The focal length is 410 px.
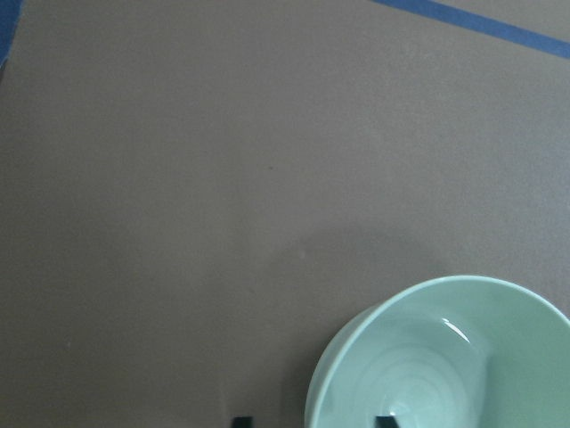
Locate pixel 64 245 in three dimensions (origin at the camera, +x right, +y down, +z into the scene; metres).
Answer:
(-0.088, 0.012, 0.165)

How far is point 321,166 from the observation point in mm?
192

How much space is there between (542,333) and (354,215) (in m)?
0.089

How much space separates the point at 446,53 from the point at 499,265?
11.0 centimetres

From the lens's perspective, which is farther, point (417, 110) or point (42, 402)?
point (417, 110)

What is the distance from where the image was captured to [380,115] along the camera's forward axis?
0.201 meters

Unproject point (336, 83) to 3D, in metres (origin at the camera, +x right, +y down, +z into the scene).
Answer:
(0.024, -0.064, 0.199)

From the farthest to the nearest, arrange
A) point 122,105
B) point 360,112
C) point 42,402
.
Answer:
point 360,112, point 122,105, point 42,402

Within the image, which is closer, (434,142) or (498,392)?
(498,392)

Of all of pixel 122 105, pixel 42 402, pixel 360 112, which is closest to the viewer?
pixel 42 402

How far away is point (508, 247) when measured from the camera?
206 millimetres

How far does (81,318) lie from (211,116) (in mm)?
99

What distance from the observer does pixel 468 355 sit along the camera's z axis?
18.3 cm

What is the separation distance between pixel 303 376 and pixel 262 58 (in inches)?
5.67

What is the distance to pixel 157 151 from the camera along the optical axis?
0.582 ft

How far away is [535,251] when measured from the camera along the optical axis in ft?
0.685

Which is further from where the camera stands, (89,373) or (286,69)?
(286,69)

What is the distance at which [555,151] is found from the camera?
21.9 centimetres

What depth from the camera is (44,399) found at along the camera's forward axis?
0.157 m

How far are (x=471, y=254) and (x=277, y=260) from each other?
96 mm

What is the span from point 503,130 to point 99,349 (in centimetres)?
21.6

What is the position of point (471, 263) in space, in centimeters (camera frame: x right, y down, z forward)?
(9.0, 2.3, 20.1)

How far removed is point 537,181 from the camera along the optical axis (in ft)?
0.704
